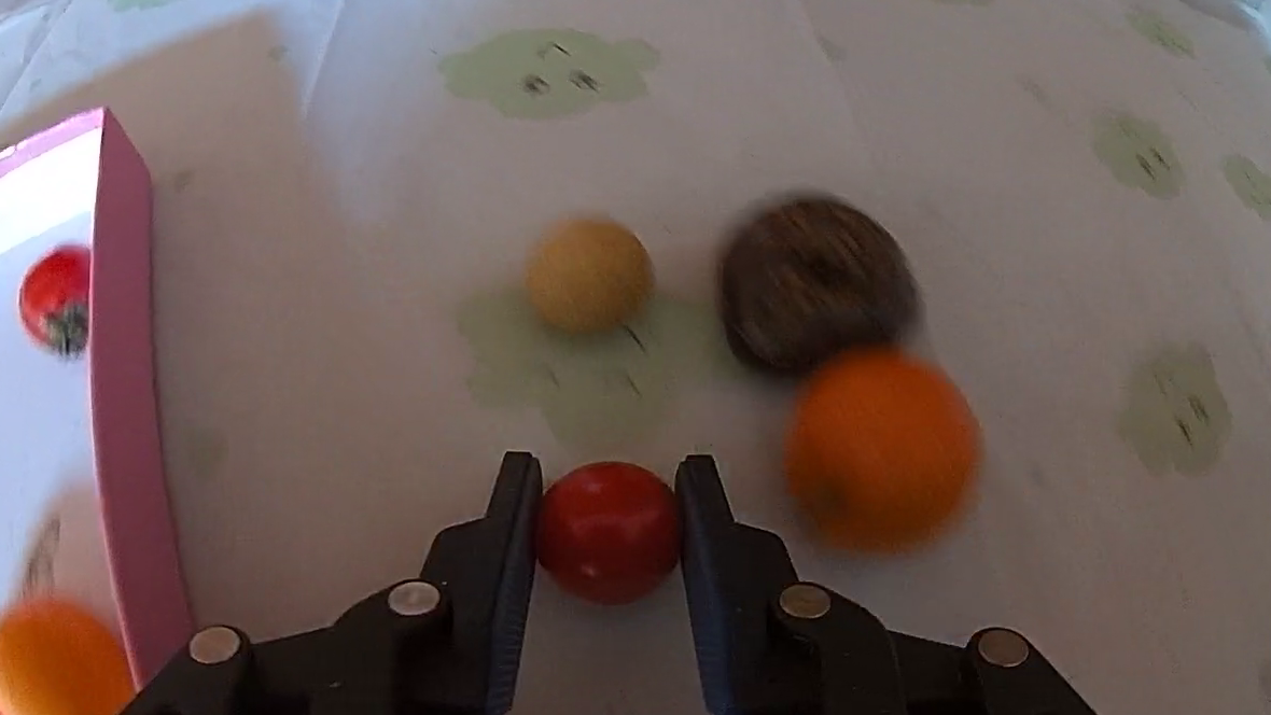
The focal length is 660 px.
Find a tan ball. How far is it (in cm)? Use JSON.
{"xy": [589, 272], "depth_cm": 13.8}
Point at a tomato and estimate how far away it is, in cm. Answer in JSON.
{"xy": [606, 529], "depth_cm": 10.0}
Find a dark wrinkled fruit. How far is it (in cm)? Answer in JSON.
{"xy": [816, 286], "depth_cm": 13.5}
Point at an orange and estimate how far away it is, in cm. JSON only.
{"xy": [880, 450], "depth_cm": 10.6}
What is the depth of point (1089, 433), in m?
0.14
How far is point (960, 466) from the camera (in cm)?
10.6
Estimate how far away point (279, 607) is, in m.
0.11
